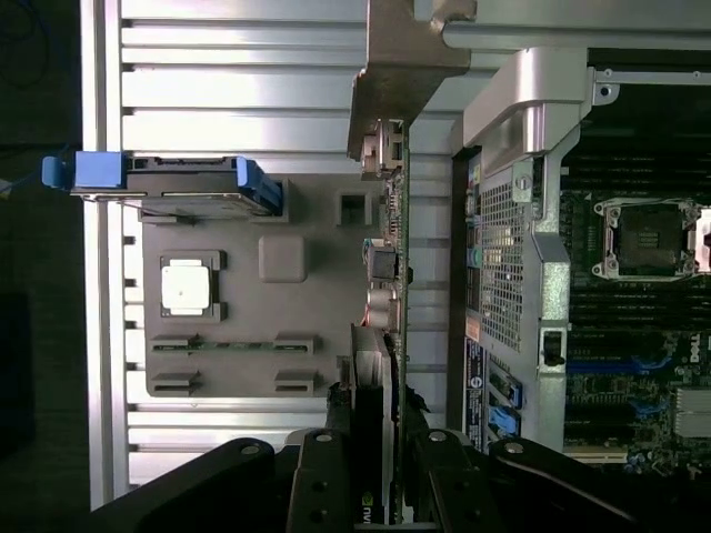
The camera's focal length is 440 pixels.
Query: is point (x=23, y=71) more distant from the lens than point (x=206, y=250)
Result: Yep.
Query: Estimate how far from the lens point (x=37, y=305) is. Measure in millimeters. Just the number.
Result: 1256
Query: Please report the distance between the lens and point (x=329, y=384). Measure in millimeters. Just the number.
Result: 409
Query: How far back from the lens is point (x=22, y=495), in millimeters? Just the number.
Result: 1287
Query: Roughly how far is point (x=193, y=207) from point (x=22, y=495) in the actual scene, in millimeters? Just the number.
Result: 1493
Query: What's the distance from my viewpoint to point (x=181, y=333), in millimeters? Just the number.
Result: 402
